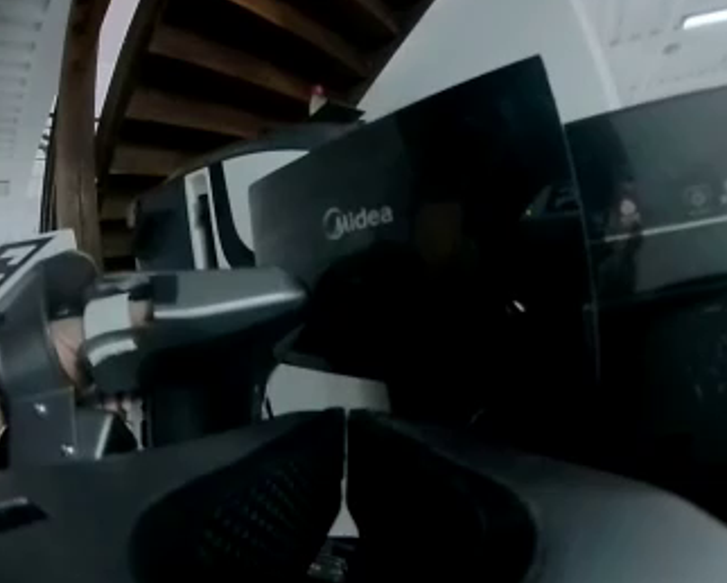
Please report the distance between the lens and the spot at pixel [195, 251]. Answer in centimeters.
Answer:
64.5 centimeters, roughly.
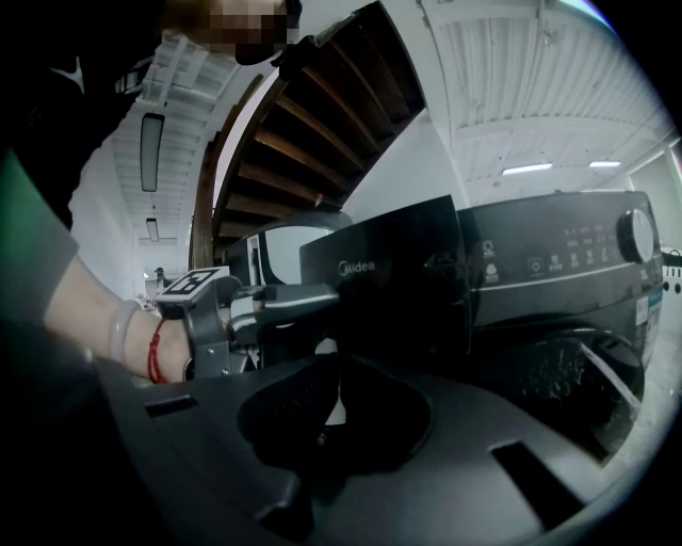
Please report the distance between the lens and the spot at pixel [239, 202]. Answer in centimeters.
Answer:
112.4 centimeters, roughly.
